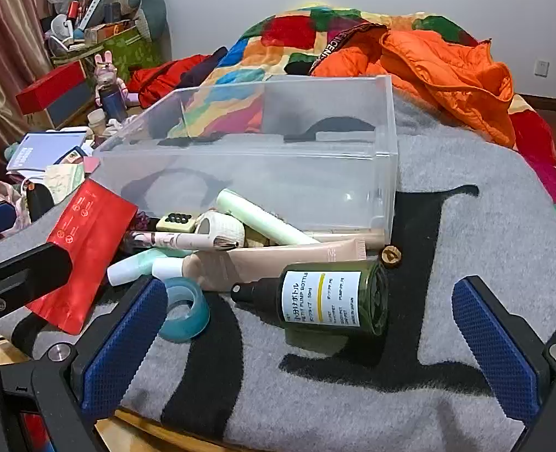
What's the distance to point (168,76) from the camera position? -> Approximately 1.197 metres.
Point to the grey blanket. -> (507,238)
Locate a pale green tube and estimate the distance from the camera (m). -> (260,216), 0.238 metres
How far away from the viewer does the red flat packet sit? -> Approximately 0.235 metres.
